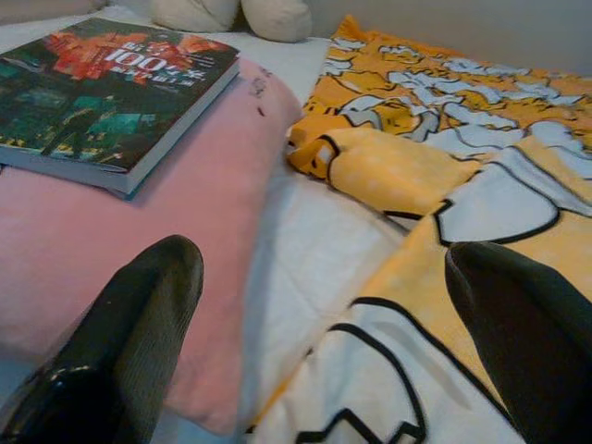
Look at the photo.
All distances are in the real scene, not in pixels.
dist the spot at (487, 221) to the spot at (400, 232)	0.083 m
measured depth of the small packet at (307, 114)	Not visible
